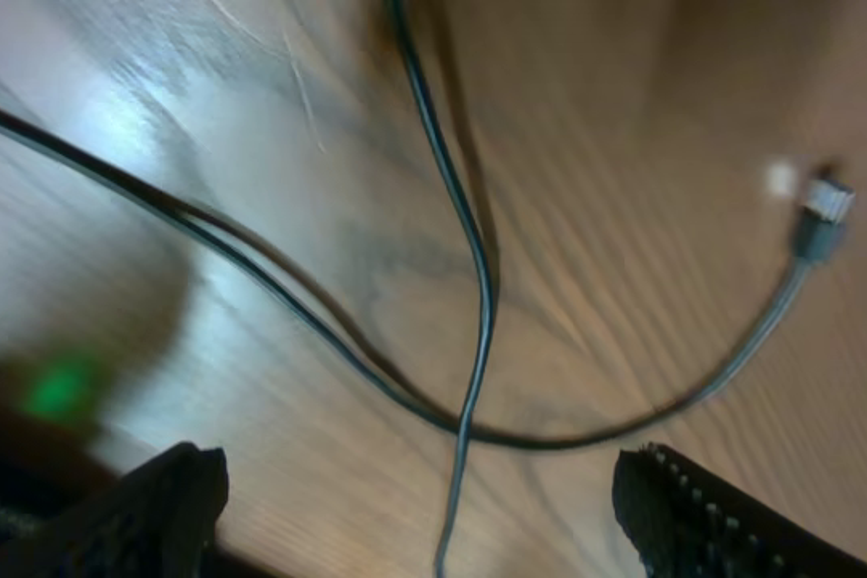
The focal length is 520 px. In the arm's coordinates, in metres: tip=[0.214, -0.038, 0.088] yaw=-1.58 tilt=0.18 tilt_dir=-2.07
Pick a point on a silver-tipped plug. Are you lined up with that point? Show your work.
Silver-tipped plug: pixel (822, 211)
Spot straight below the gripper: (375, 238)
Error right in the image ≈ 0.167 m
Error up in the image ≈ 0.005 m
Image right, in the arm's axes = (cos(yaw), sin(yaw)) = (cos(-1.58), sin(-1.58)) = (-0.009, -1.000)
Image up, in the arm's axes = (-sin(yaw), cos(yaw)) = (1.000, -0.009)
Move = error right × image right + error up × image up = 0.167 × (-0.009, -1.000) + 0.005 × (1.000, -0.009) = (0.003, -0.167) m
Target = tip + move = (0.214, -0.038) + (0.003, -0.167) = (0.217, -0.205) m
Length of the move = √(0.003² + (-0.167)²) = 0.167 m
Lined up (within 0.02 m)? 0.167 ≥ 0.02, so no
